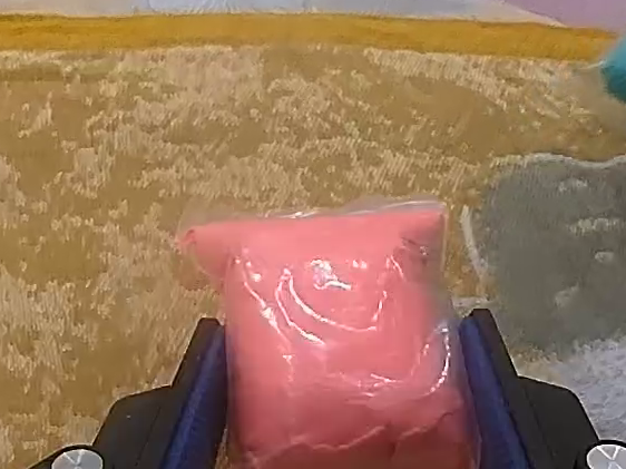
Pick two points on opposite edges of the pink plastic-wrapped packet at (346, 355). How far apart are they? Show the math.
Actual size: about 3.9 cm
Edges: (230, 369), (455, 342)
Size in pixels = sqrt((455 - 230)^2 + (369 - 342)^2) = 227 px
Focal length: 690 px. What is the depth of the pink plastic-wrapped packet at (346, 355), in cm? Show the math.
Distance = focal length * actual size / size in pixels = 690 * 3.9 / 227 = 11.9 cm
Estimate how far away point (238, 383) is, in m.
0.107
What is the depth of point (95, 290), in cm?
14.8
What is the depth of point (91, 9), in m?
0.221
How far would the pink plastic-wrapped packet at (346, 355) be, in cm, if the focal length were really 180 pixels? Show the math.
Distance = focal length * actual size / size in pixels = 180 * 3.9 / 227 = 3.1 cm
